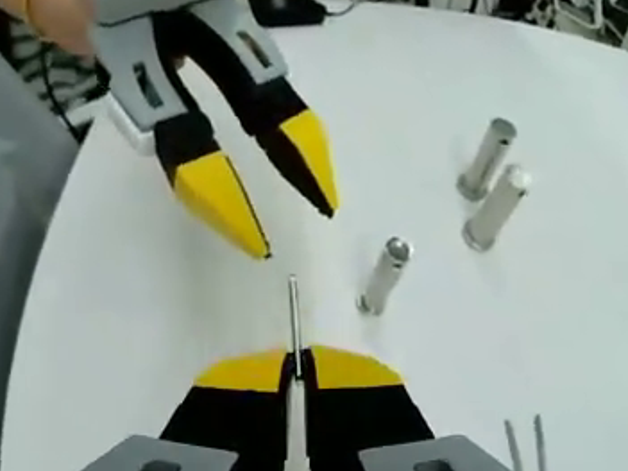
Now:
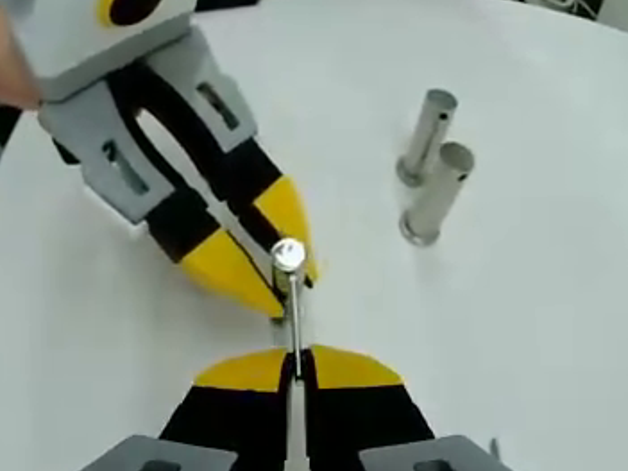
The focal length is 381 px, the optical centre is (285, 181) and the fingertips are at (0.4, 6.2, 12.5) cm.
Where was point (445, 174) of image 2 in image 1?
[505, 189]
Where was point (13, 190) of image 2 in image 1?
[87, 192]
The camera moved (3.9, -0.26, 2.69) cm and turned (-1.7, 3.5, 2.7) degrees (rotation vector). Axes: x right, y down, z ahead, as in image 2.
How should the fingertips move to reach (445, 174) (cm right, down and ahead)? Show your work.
In image 1: (505, 189)
Lens distortion: too large to triangulate
Depth by eye ≈ 17.0 cm
Right of the camera ≈ 7.6 cm
Down from the camera ≈ -0.4 cm
From the fingertips = (right, down, depth) − fingertips = (7.6, -0.4, 17.0) − (0.4, 6.2, 12.5) = (7.2, -6.6, 4.5) cm
Between the fingers? no
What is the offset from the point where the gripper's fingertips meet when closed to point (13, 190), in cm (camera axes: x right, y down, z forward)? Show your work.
In image 1: (87, 192)
Lens distortion: too large to triangulate
Depth by eye ≈ 23.1 cm
Right of the camera ≈ -20.3 cm
Down from the camera ≈ 0.7 cm
From the fingertips = (right, down, depth) − fingertips = (-20.3, 0.7, 23.1) − (0.4, 6.2, 12.5) = (-20.7, -5.5, 10.6) cm
Between the fingers? no
